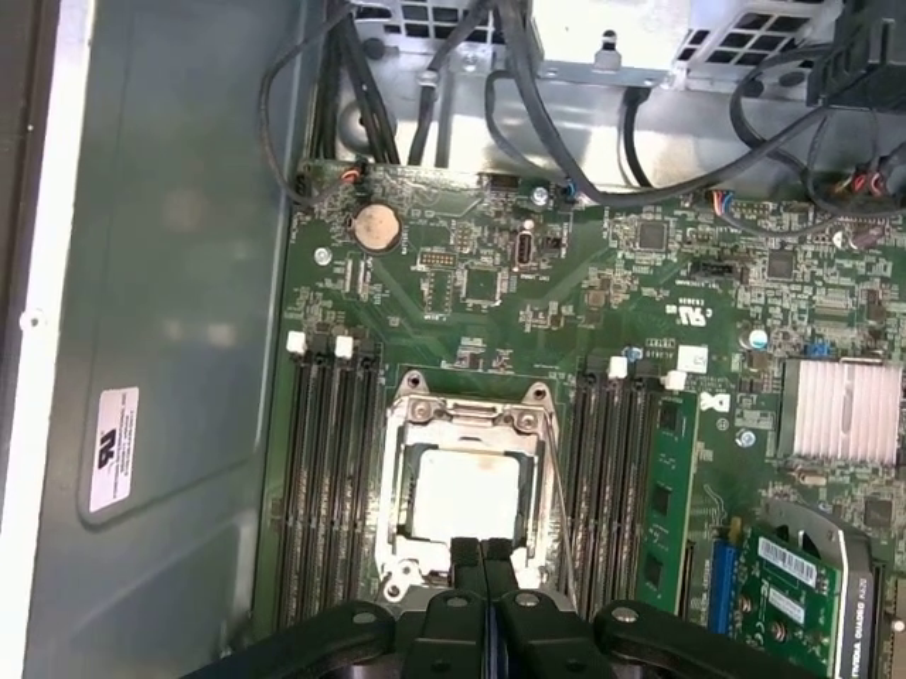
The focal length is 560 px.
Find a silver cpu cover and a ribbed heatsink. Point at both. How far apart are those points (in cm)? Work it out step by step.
Silver cpu cover: pixel (466, 419), depth ≈ 24.4 cm
Ribbed heatsink: pixel (838, 410), depth ≈ 23.5 cm
Offset across the image ≈ 15.7 cm
Depth offset = 24.4 - 23.5 = 0.9 cm
Straight-line distance = √(offset across the image² + depth offset²) = √(15.7² + 0.9²) = 15.7 cm
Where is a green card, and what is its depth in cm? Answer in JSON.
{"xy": [796, 594], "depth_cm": 19.3}
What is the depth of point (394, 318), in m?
0.251
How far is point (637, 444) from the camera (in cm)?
24.5
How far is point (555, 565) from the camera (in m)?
0.246
